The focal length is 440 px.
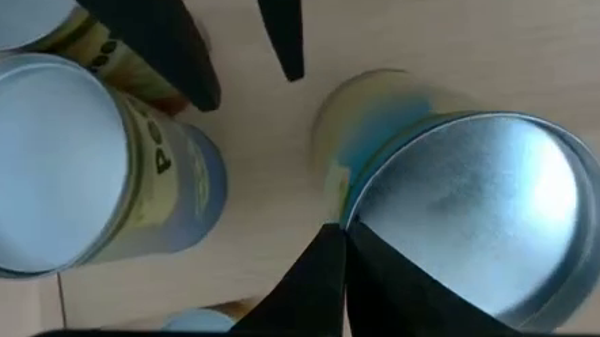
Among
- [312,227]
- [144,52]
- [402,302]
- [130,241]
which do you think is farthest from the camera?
[312,227]

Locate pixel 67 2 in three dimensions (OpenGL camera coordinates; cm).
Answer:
(-7.2, 5.2, -13.5)

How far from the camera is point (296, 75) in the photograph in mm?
100

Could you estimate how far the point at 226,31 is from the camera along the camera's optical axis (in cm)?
23.0

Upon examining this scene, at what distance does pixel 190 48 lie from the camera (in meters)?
0.093

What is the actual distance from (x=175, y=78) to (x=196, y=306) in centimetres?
15.0

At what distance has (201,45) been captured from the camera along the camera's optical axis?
9.8cm

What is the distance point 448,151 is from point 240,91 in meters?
0.138

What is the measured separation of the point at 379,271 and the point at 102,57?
128 millimetres

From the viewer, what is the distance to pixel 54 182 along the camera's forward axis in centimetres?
13.4

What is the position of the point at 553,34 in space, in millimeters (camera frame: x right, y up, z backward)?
(124, 65, -212)

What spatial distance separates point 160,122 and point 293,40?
0.083 m

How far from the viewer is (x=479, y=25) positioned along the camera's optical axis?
21.6 centimetres

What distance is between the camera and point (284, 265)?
214 millimetres

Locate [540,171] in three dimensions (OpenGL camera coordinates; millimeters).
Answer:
(63, -1, -114)

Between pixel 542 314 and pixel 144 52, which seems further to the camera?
pixel 542 314

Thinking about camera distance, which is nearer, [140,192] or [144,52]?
[144,52]

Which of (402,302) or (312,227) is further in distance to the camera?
(312,227)

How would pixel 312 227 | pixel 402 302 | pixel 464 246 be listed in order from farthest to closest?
pixel 312 227 > pixel 464 246 > pixel 402 302

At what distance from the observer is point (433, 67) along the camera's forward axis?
217mm

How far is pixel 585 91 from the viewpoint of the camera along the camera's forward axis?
0.681 feet

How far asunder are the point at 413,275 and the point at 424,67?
0.531 feet
